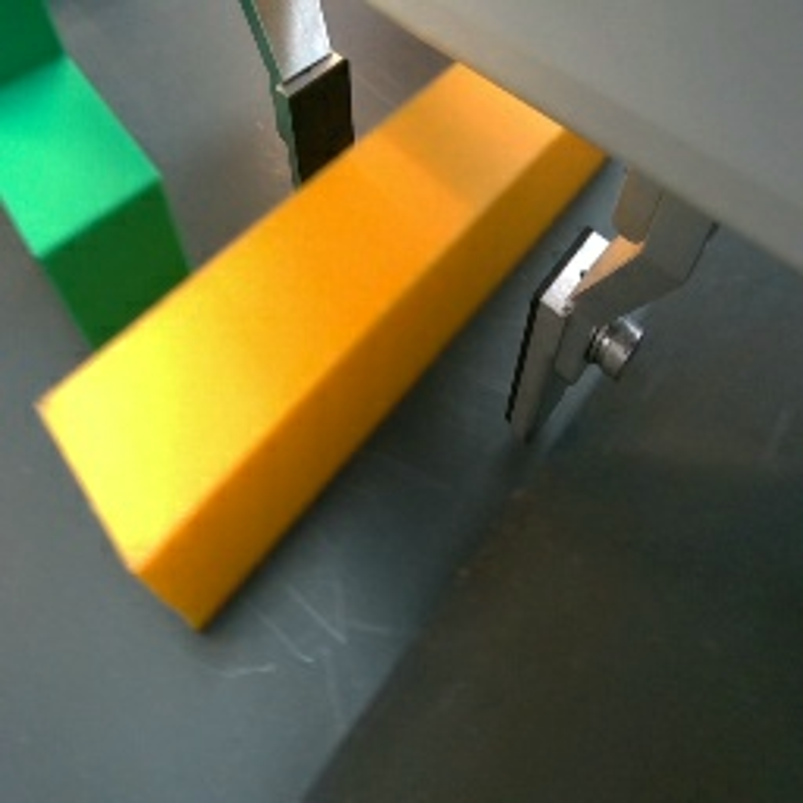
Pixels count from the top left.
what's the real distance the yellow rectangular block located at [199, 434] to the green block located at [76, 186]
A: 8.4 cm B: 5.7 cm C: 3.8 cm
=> B: 5.7 cm
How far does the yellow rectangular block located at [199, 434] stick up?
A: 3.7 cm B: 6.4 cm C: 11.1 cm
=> A: 3.7 cm
